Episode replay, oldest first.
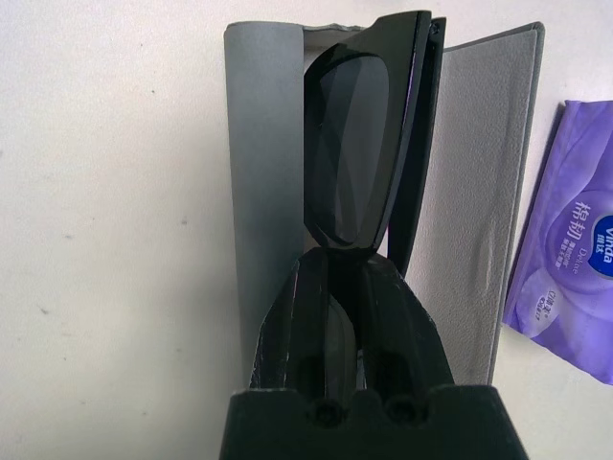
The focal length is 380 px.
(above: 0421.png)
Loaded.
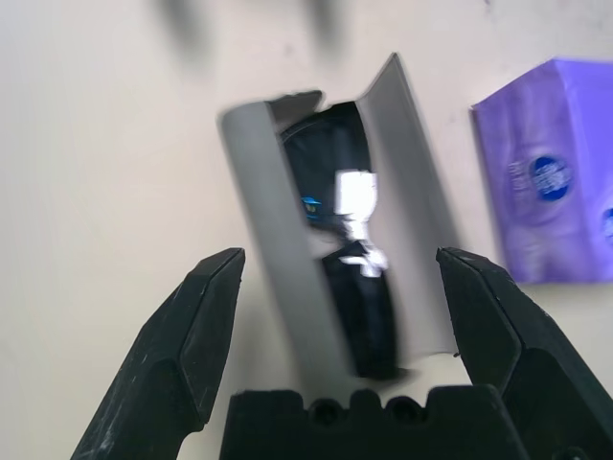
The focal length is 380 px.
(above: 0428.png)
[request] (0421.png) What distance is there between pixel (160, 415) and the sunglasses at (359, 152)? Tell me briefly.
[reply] About 14 centimetres, straight-line.
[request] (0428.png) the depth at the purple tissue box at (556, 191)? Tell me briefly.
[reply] 20 centimetres.
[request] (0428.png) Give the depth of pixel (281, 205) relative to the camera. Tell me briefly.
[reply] That's 18 centimetres.
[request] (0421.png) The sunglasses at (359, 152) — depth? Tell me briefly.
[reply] The sunglasses at (359, 152) sits about 11 centimetres away.
